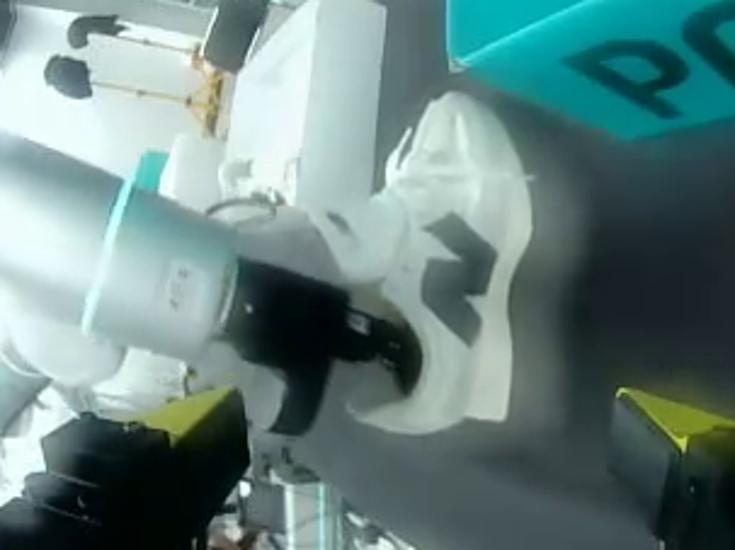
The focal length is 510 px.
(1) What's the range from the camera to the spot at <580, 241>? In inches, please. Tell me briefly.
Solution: Looks like 13.6 in.
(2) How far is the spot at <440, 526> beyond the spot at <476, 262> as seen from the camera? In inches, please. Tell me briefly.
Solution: 3.4 in.
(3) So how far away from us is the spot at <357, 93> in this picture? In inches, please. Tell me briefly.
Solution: About 23.4 in.
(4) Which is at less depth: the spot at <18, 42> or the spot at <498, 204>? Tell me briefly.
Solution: the spot at <498, 204>
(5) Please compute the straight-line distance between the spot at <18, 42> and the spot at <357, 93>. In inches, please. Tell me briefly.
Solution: Best guess: 203.2 in.
